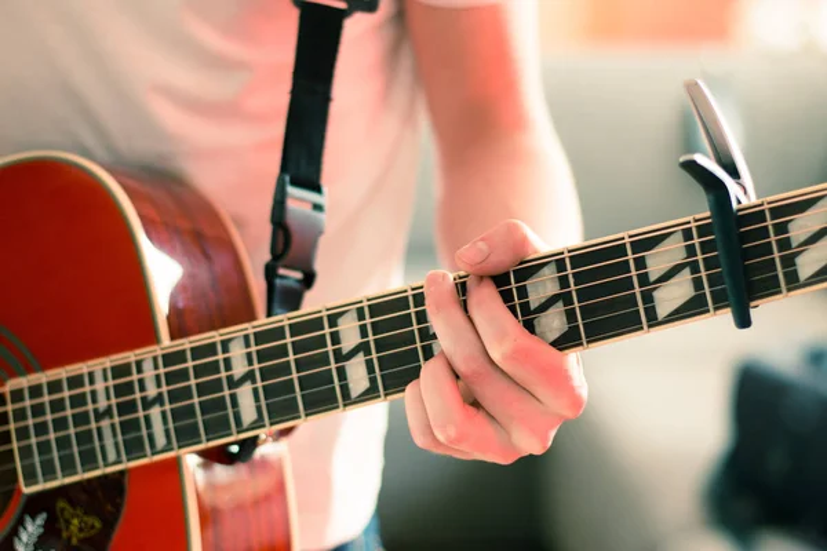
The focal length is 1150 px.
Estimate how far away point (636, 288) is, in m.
0.513
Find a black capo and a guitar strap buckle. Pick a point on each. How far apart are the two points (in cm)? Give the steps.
Black capo: pixel (721, 193), depth ≈ 48.0 cm
Guitar strap buckle: pixel (294, 243), depth ≈ 64.2 cm
Difference in the image plane ≈ 19.6 cm
Depth difference = 64.2 − 48.0 = 16.2 cm
Straight-line distance = √(difference in the image plane² + depth difference²) = √(19.6² + 16.2²) = 25.4 cm
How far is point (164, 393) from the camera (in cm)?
59.7
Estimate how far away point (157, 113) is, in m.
0.661
